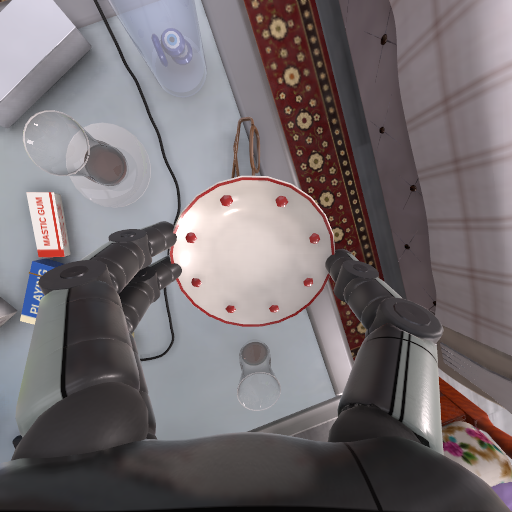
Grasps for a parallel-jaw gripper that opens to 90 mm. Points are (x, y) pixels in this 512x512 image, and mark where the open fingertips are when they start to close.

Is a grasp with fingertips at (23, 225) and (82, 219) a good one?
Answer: Yes

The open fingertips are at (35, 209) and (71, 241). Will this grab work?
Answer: No

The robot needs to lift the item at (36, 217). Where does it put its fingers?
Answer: [[28, 224], [78, 227]]

